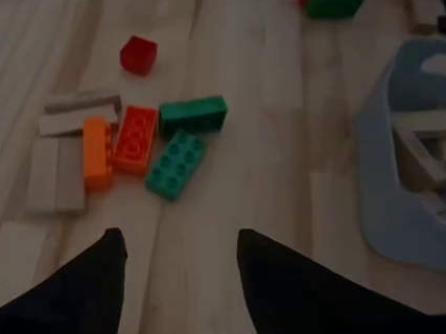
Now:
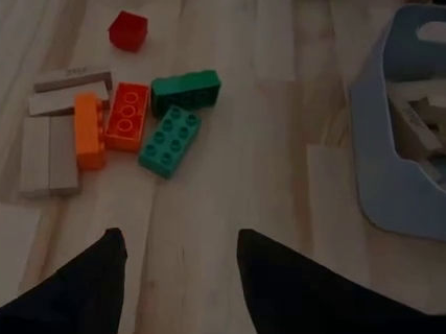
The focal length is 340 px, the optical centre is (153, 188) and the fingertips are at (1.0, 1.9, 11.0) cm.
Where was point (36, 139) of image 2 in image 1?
[44, 160]
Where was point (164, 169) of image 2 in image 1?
[169, 192]
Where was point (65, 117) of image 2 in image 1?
[74, 138]
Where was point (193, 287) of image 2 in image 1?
[195, 311]
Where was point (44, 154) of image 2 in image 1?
[52, 175]
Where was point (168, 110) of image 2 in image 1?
[175, 134]
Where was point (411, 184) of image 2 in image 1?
[414, 216]
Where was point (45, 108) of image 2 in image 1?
[55, 128]
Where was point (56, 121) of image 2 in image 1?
[65, 142]
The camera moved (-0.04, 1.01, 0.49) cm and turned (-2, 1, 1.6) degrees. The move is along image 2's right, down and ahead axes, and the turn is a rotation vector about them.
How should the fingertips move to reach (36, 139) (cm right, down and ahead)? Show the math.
Same point in image 1: (44, 160)
Lens distortion: small, but the parallax is too slight for a reliable depth
Depth ≈ 30.4 cm
Right of the camera ≈ -10.6 cm
Down from the camera ≈ -4.5 cm
Offset = (right, down, depth) − fingertips = (-10.6, -4.5, 30.4) − (1.0, 1.9, 11.0) = (-11.6, -6.4, 19.4) cm
Between the fingers? no
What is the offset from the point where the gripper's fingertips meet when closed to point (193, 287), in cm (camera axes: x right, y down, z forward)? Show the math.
Same point in image 1: (195, 311)
Lens distortion: small, but the parallax is too slight for a reliable depth
Depth ≈ 26.7 cm
Right of the camera = (x − centre x) × depth / focal length = (193 − 153) × 26.7 / 340 = 3.1 cm
Down from the camera = (y − centre y) × depth / focal length = (287 − 188) × 26.7 / 340 = 7.8 cm
Offset = (right, down, depth) − fingertips = (3.1, 7.8, 26.7) − (1.0, 1.9, 11.0) = (2.1, 5.9, 15.7) cm
Between the fingers? no
